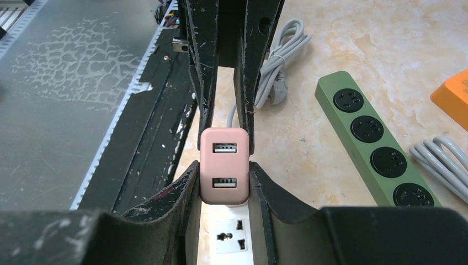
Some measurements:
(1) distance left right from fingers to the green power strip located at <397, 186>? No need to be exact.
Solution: 0.18 m to the right
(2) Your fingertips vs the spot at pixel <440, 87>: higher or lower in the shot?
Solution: lower
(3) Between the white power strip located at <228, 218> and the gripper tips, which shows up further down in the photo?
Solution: the white power strip located at <228, 218>
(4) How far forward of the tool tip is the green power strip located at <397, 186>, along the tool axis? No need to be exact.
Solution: 0.04 m
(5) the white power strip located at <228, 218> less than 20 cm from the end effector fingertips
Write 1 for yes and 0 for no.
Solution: 1
